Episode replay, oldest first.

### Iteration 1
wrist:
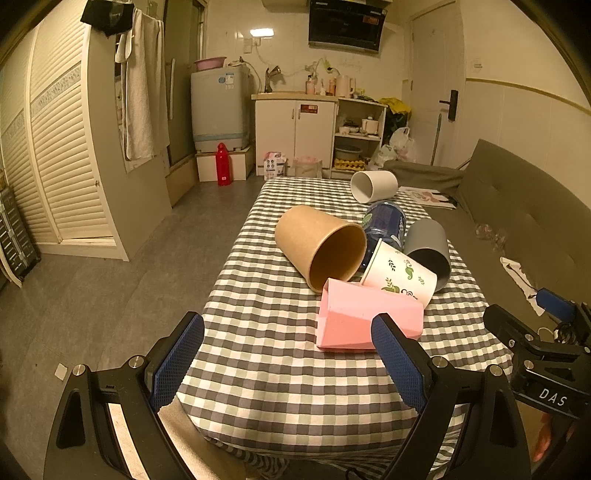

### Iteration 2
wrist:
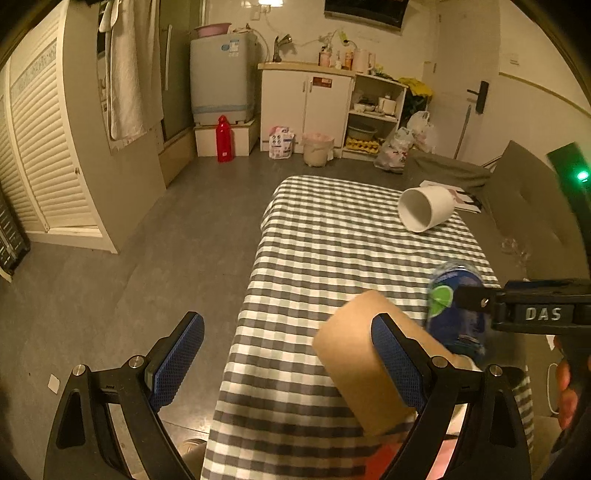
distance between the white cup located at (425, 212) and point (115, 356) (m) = 0.98
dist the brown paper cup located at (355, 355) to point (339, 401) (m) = 0.07
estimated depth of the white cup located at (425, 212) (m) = 0.33
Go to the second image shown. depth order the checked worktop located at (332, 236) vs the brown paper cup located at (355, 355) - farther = checked worktop
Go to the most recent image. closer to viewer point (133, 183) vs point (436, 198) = point (436, 198)
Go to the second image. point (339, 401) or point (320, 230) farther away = point (320, 230)
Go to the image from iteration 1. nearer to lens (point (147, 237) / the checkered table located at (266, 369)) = checkered table located at (266, 369)
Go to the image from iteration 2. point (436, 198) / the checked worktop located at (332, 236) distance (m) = 0.19
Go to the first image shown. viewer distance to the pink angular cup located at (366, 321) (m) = 0.17
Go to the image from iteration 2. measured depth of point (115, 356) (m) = 0.58
